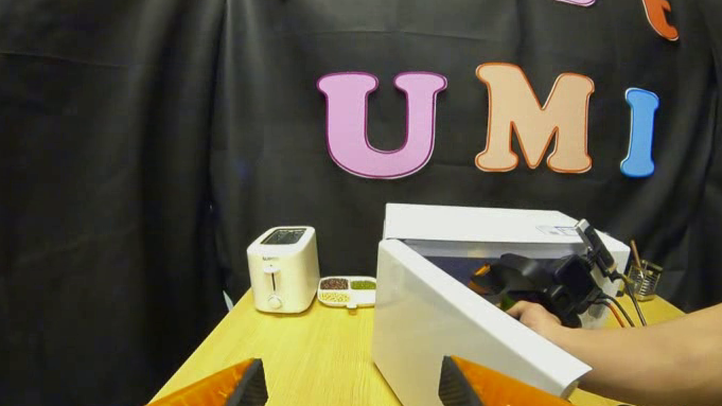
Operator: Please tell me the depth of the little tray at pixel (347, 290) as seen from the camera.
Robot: About 28.0 inches.
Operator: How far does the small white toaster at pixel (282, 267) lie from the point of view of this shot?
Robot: The depth is 24.3 inches.
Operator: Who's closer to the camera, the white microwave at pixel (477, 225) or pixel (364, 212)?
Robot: The white microwave at pixel (477, 225) sits closer.
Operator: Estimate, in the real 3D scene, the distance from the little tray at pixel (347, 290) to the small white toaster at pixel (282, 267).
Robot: About 6.7 inches apart.
